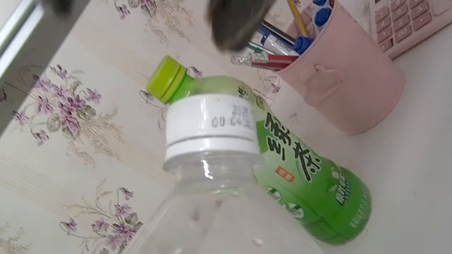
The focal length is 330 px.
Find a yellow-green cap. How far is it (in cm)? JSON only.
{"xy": [169, 75], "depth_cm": 23.8}
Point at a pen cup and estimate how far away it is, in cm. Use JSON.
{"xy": [343, 75], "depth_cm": 32.5}
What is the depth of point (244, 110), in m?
0.094
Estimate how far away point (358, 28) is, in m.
0.330
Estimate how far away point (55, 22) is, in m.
0.508
